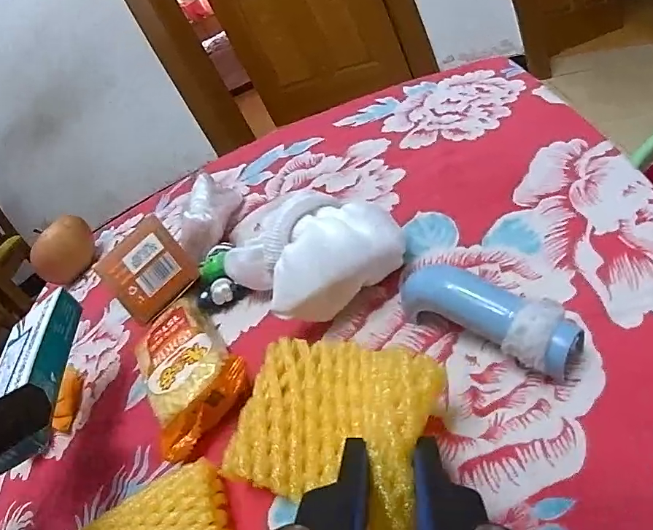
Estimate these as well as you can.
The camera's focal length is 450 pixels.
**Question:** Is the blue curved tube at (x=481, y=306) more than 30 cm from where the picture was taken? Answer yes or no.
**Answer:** no

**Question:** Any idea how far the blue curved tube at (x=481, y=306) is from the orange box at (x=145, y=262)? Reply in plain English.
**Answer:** Taking depth into account, the blue curved tube at (x=481, y=306) and the orange box at (x=145, y=262) are 17.0 cm apart.

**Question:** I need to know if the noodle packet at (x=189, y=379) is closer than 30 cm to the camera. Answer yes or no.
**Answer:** yes

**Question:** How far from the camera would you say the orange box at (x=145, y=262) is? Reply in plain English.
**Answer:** The orange box at (x=145, y=262) sits 22.4 cm from the camera.

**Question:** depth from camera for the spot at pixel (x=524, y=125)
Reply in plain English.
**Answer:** The camera sees the spot at pixel (x=524, y=125) at a depth of 25.2 cm.

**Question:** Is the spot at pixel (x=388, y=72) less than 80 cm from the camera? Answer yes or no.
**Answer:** no

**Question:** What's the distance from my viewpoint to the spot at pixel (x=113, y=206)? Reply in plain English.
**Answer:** From the lens, the spot at pixel (x=113, y=206) is about 210.1 cm away.

